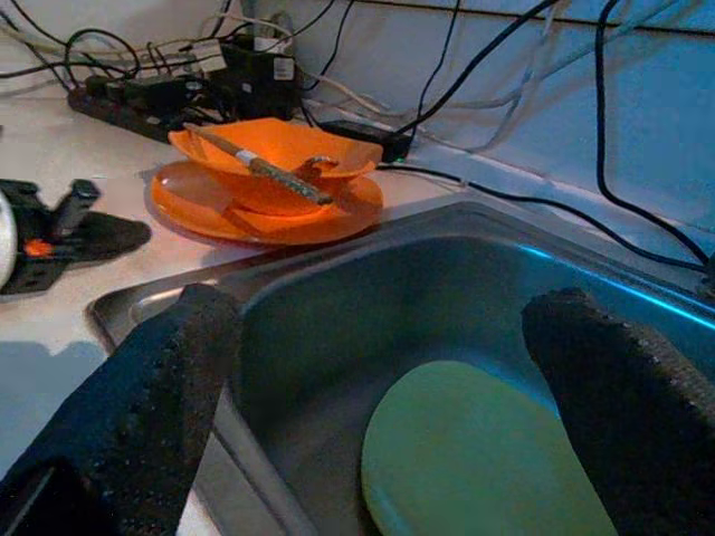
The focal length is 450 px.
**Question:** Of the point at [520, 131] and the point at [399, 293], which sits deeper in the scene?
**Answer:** The point at [520, 131]

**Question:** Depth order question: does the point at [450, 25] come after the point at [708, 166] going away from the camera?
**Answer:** Yes

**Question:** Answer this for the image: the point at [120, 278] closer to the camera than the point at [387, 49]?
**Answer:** Yes

